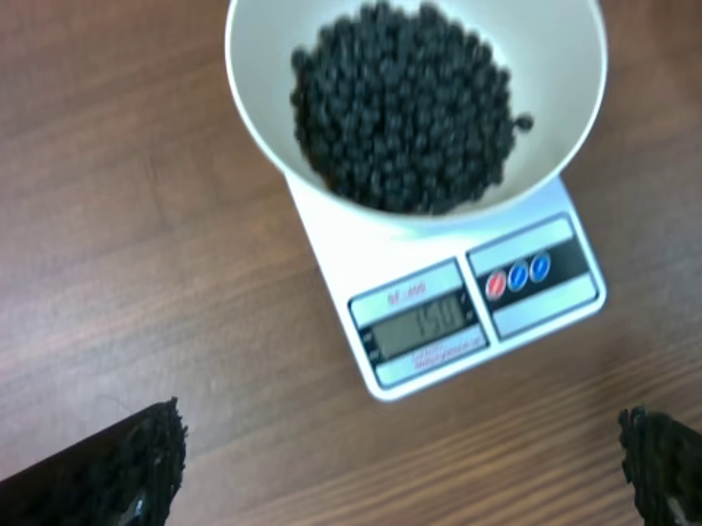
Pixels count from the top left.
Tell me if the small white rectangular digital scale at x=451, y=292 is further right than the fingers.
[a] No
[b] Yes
[b] Yes
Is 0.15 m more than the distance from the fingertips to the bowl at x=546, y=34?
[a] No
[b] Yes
[a] No
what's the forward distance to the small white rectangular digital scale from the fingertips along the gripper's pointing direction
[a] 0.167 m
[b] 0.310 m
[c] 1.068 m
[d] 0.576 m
[a] 0.167 m
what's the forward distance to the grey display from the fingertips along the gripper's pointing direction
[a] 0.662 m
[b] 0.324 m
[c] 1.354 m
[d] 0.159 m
[d] 0.159 m
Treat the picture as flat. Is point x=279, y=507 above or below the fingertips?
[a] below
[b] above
[a] below
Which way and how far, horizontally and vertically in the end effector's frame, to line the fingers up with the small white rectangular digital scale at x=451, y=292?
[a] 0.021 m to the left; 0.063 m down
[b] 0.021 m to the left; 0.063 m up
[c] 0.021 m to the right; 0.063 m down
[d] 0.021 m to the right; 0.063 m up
[c] 0.021 m to the right; 0.063 m down
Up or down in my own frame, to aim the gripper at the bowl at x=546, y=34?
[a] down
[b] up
[b] up
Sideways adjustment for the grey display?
0.012 m to the right.
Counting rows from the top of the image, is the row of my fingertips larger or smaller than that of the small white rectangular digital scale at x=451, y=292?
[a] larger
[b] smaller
[a] larger
